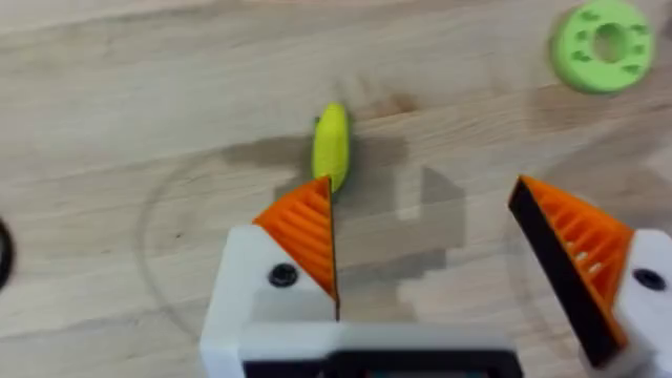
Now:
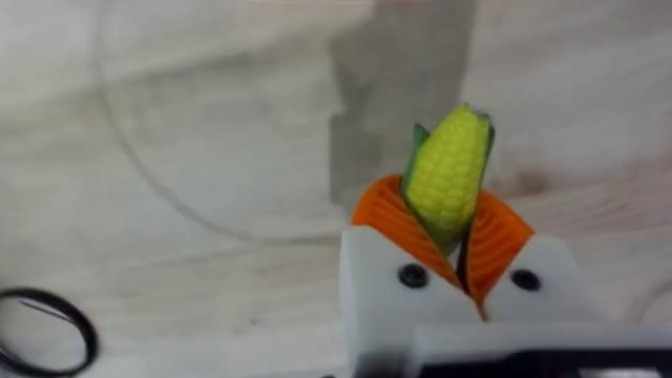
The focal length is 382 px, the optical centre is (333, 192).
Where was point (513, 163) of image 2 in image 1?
[389, 88]
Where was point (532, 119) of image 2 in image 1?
[397, 57]
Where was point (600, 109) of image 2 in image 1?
[440, 51]
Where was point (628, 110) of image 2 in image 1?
[459, 53]
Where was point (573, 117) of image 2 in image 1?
[424, 56]
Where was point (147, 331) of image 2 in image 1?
[71, 247]
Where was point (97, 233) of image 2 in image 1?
[46, 145]
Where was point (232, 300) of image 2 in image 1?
[161, 212]
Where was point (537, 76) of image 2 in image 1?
[395, 28]
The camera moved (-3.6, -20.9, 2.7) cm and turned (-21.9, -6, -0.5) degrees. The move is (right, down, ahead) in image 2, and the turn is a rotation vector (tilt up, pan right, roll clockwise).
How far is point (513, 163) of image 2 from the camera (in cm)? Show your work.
Same point in image 1: (389, 88)
Lens distortion: small
With the camera's turn undone = (389, 88) rotated by (21.9, 6, 0.5) degrees = (450, -102)
Shift in y = -102 - 163 = -265 px
Pixels from centre = -102 - 192 = -294 px
Depth = (focal length * move down - pixels from centre * move ahead) / shift = (382 * (-20.9) - (-294) * 2.7) / (-265) = (-7983.8 - (-793.8)) / (-265) = -7190 / (-265) = 27.1 cm
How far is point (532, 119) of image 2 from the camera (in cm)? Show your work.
Same point in image 1: (397, 57)
Lens distortion: small
With the camera's turn undone = (397, 57) rotated by (21.9, 6, 0.5) degrees = (464, -151)
Shift in y = -151 - 119 = -270 px
Pixels from centre = -151 - 192 = -343 px
Depth = (focal length * move down - pixels from centre * move ahead) / shift = (382 * (-20.9) - (-343) * 2.7) / (-270) = (-7983.8 - (-926.1)) / (-270) = -7057.7 / (-270) = 26.1 cm
